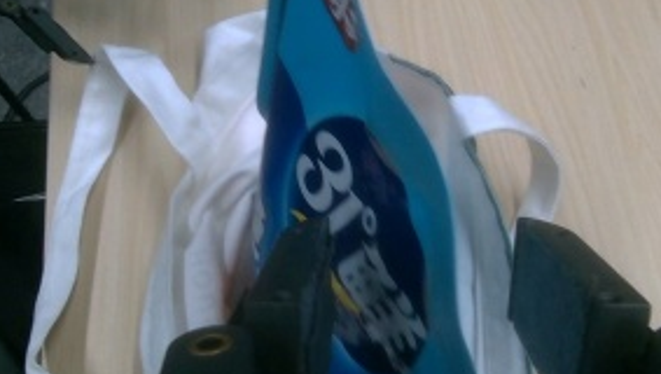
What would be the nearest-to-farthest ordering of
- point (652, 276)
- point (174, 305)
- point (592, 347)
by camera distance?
point (592, 347) → point (174, 305) → point (652, 276)

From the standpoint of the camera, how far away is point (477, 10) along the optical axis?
16.23 inches

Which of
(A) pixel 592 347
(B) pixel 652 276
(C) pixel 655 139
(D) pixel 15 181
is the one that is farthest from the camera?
(D) pixel 15 181

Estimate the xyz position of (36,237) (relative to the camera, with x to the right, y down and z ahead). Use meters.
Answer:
(-0.203, 0.036, 0.368)

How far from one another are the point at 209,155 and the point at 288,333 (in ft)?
0.747

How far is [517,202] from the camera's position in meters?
0.356

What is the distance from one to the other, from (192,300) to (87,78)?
0.177m

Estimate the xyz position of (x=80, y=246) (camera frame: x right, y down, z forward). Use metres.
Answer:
(-0.153, 0.037, 0.325)

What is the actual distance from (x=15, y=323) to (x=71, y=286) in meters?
0.076

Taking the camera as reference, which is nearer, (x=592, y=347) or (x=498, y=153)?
(x=592, y=347)

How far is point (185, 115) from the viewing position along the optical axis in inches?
11.82

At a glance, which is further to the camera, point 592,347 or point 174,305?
point 174,305

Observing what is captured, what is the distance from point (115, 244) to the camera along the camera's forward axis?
328mm

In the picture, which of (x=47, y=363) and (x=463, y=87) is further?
(x=463, y=87)

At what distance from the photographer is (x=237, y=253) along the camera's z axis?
0.893 feet

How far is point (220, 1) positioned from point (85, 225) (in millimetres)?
188

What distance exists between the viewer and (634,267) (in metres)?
0.344

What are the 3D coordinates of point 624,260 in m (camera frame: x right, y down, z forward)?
(0.212, 0.053, 0.345)

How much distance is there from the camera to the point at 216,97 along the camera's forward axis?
0.315 m

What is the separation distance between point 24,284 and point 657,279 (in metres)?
0.440

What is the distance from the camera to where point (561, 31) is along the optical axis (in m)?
0.413

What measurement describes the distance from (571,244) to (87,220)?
0.314m

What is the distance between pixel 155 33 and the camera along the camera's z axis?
1.251 ft
